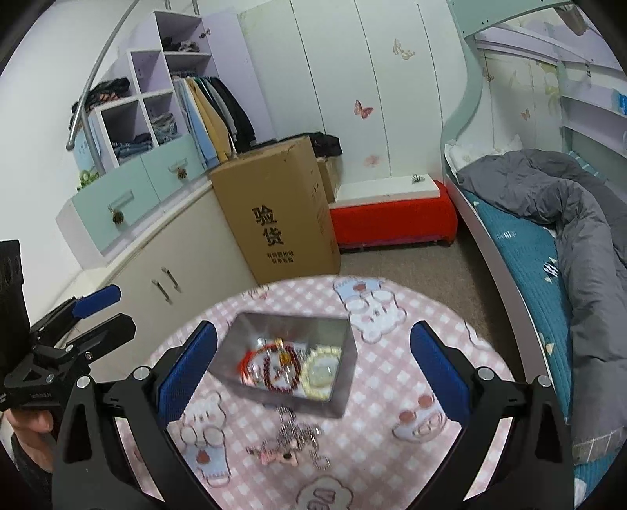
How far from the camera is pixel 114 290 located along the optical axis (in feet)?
0.581

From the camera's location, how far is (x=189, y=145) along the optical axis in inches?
40.66

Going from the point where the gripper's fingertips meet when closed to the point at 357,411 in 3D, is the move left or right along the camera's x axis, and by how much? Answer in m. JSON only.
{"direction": "right", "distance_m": 0.046}

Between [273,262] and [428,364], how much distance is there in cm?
121.5

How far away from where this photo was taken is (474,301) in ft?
3.345

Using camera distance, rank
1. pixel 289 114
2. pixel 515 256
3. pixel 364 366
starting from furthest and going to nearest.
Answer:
pixel 289 114 > pixel 515 256 > pixel 364 366

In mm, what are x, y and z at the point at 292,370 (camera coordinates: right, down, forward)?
(-24, 140, 272)

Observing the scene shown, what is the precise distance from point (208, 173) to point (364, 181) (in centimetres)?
101.1

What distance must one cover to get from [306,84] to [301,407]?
1642 millimetres

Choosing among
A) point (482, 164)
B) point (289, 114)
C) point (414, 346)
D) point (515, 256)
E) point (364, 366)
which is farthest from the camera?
point (289, 114)

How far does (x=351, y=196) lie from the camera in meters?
1.428

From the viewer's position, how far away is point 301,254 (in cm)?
121.2

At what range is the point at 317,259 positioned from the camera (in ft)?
4.004

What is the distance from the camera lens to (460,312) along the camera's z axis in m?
1.006

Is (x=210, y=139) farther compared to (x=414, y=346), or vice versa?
(x=210, y=139)

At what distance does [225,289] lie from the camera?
116.0cm

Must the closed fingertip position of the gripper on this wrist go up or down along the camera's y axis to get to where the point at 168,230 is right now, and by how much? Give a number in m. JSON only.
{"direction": "up", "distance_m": 0.139}

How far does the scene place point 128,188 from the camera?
2.377ft

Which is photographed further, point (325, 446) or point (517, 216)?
point (517, 216)

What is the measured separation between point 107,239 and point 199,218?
0.442 meters

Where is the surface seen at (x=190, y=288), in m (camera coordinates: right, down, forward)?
(-0.519, 0.140, 0.928)

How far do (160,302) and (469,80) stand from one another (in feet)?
6.638

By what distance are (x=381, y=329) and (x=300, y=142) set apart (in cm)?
96.2

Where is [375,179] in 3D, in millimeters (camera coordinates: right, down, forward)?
(432, -530, 1582)

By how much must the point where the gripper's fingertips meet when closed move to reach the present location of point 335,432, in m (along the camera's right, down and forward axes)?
(0.022, 0.145, 0.072)

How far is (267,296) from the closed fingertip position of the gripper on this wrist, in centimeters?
28.7

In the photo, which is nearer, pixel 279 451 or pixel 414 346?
pixel 414 346
